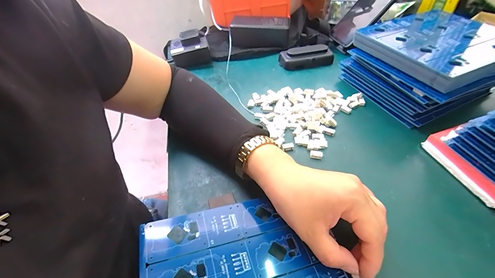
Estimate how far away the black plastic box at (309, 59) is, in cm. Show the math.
Edges: (278, 61), (333, 53)
Actual size ~ 11.2 cm
Size in pixels = sqrt((333 - 278)**2 + (61 - 53)**2) = 56 px
Focal length ~ 240 px
Depth = focal length * actual size / size in pixels = 240 * 11.2 / 56 = 48.0 cm
